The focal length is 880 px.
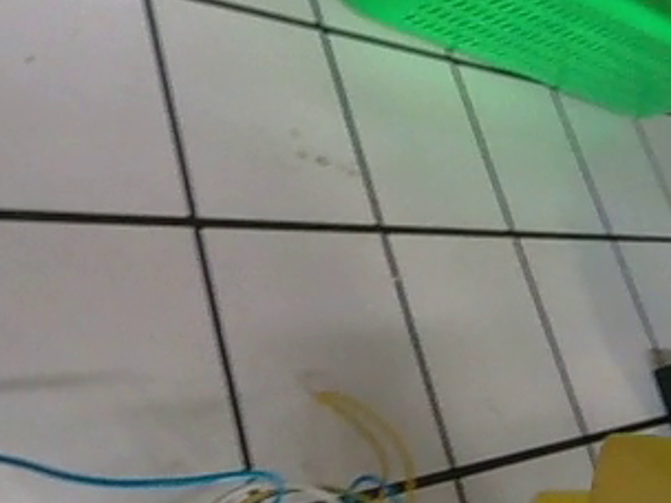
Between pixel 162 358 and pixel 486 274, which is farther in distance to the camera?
pixel 486 274

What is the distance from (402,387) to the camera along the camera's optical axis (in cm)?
34.9

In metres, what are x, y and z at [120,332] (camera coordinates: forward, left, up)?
(0.266, 0.066, -0.025)

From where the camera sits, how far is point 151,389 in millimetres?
268

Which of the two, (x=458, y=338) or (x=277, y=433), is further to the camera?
(x=458, y=338)

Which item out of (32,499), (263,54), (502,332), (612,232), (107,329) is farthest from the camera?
(612,232)

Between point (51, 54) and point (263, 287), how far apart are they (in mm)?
111

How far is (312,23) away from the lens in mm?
397

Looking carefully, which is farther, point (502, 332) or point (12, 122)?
point (502, 332)

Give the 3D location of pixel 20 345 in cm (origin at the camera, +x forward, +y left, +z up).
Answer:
(24.1, 8.9, -2.7)

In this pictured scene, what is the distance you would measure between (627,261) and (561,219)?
0.197 feet

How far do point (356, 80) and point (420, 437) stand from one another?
0.16 m

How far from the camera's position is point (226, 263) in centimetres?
30.7

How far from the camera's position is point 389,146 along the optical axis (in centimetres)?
40.2

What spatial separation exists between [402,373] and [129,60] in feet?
0.52

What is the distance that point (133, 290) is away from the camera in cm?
27.5

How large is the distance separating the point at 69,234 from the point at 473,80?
0.921ft

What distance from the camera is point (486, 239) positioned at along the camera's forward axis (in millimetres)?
430

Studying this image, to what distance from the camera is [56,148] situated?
0.893ft

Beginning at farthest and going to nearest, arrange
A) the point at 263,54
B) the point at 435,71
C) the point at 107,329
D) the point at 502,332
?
the point at 435,71
the point at 502,332
the point at 263,54
the point at 107,329

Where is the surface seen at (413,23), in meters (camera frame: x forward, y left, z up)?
(0.425, -0.038, 0.111)

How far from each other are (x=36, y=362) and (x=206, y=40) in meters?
0.16

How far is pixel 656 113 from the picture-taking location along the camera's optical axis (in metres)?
0.59
